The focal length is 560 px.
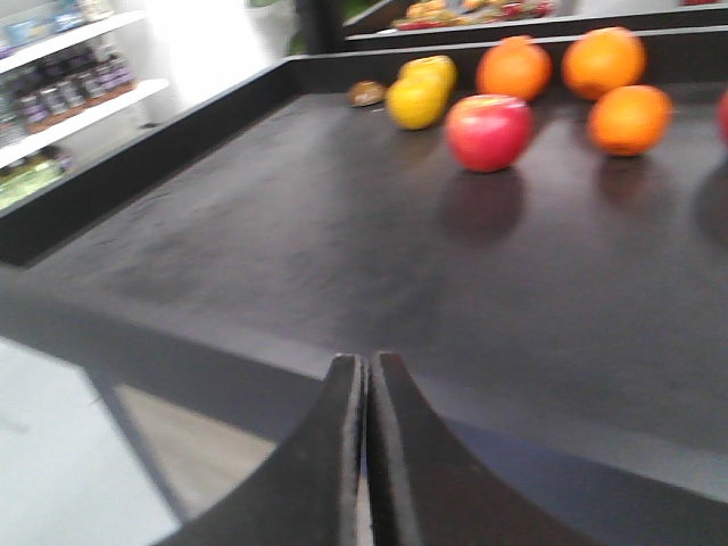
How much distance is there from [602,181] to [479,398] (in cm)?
39.1

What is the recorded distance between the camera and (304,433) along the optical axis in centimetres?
8.5

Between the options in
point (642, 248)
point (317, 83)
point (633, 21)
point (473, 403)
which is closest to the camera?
point (473, 403)

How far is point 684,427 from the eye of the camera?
0.351 meters

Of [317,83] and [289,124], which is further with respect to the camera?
[317,83]

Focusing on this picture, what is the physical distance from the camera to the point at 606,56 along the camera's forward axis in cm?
74.0

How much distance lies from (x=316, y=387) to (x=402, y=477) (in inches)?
11.45

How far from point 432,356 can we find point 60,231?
1.874 ft

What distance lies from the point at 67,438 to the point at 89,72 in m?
1.691

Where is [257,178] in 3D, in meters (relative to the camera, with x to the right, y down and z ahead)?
(-0.151, -0.114, 0.816)

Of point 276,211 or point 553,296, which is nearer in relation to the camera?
point 553,296

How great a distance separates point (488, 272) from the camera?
1.709 ft

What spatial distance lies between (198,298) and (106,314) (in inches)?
4.65

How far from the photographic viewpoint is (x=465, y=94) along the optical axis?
0.930m

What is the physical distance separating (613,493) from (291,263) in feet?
1.305

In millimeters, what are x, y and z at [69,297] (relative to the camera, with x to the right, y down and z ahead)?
(-259, 36, 504)

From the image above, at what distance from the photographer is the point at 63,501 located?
4.201ft

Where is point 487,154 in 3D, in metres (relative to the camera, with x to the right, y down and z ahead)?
(0.144, -0.118, 0.647)

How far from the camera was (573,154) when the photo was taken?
0.683 m

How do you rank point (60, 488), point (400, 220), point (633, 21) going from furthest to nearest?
point (60, 488)
point (633, 21)
point (400, 220)

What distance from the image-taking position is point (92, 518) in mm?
1225

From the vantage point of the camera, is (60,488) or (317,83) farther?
(60,488)

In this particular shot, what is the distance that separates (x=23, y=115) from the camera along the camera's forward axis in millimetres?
2313
